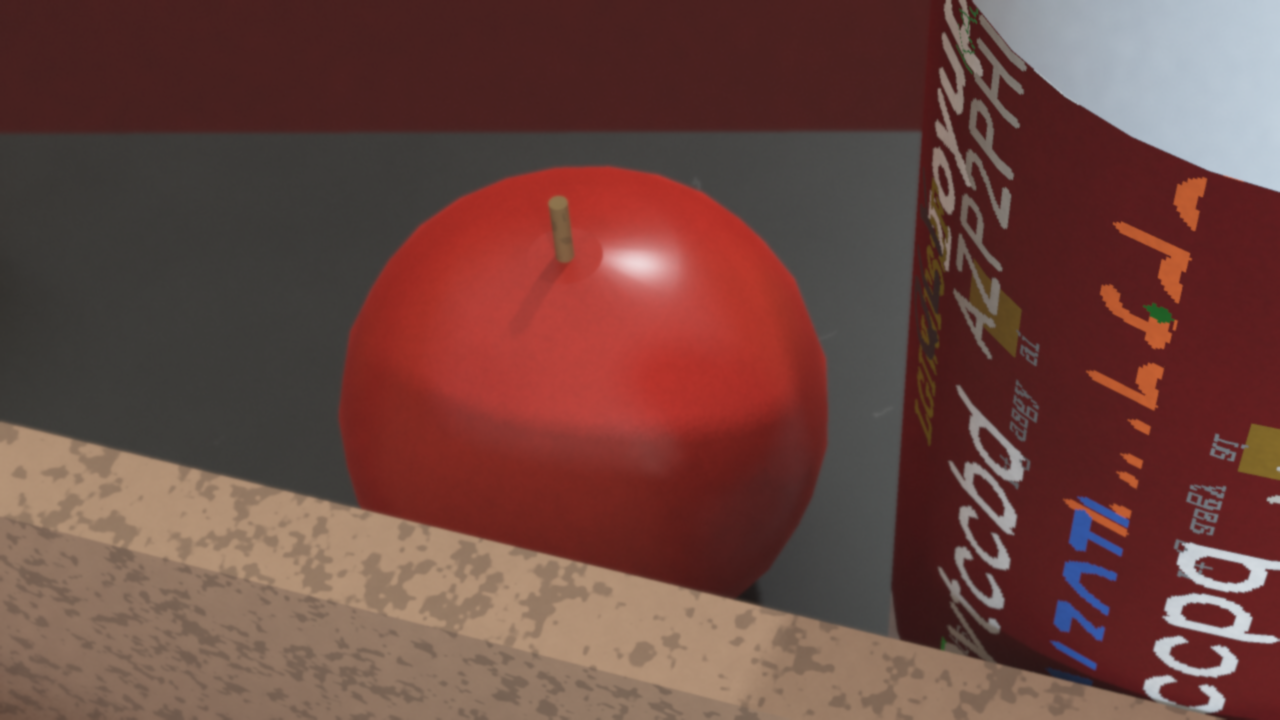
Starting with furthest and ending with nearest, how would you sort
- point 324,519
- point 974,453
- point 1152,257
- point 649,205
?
point 649,205 > point 324,519 > point 974,453 > point 1152,257

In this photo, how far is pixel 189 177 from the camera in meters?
0.372

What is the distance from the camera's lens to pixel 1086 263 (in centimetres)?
16.8

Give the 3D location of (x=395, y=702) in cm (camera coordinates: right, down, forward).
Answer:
(-2.9, 4.1, 23.6)

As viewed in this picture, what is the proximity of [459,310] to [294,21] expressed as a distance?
473 millimetres

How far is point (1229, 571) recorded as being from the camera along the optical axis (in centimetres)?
18.7

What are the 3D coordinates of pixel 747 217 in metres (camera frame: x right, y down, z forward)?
(0.019, -0.026, 0.357)

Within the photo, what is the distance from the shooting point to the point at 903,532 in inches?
9.38

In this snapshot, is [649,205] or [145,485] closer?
[145,485]

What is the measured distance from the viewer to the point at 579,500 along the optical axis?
0.257m

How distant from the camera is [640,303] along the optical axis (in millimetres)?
261

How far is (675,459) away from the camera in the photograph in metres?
0.258

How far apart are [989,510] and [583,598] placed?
46 mm

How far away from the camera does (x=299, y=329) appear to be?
347 mm

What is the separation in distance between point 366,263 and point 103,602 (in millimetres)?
125

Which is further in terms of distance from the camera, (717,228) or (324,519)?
(717,228)

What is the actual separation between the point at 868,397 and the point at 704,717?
0.406ft

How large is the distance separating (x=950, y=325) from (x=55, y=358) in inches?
7.89

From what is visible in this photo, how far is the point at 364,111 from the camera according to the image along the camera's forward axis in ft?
2.438

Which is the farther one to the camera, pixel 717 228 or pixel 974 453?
pixel 717 228

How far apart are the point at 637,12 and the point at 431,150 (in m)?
0.337

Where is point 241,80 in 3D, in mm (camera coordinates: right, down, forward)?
(-148, -104, 734)

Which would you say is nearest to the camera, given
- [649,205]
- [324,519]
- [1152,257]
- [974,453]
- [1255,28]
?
[1255,28]
